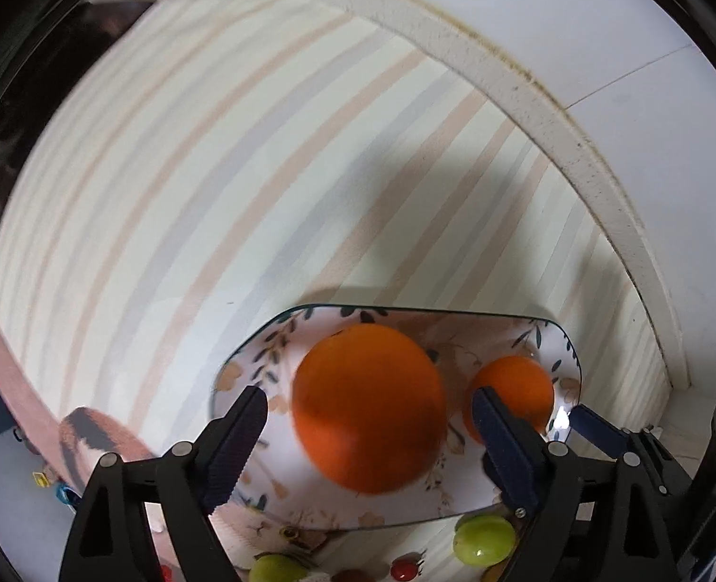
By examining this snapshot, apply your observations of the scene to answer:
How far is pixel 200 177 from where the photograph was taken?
0.16 meters

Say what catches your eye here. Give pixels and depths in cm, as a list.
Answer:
- smaller orange [515, 389]: 14.1 cm
- large orange [368, 407]: 10.7 cm
- floral plate [251, 365]: 15.1 cm

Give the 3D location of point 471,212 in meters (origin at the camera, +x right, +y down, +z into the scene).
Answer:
(0.081, -0.057, 0.193)

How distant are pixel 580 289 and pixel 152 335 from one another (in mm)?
352

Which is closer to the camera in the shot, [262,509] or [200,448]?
[200,448]

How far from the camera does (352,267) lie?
0.18m

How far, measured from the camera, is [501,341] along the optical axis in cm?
18.1

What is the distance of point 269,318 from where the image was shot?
6.79 inches

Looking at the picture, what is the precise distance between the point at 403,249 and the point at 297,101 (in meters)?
0.13

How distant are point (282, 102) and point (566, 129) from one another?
22.6 centimetres

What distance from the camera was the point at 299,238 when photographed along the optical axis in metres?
0.17

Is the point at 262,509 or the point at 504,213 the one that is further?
the point at 504,213

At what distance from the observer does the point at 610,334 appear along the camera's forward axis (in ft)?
0.73

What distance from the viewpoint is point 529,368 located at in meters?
0.15

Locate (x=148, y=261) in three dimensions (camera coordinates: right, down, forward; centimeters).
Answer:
(-14.2, -2.2, 15.9)

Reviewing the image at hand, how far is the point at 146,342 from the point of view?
0.519ft

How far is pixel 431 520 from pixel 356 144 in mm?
275

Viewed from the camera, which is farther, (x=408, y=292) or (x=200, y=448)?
(x=408, y=292)
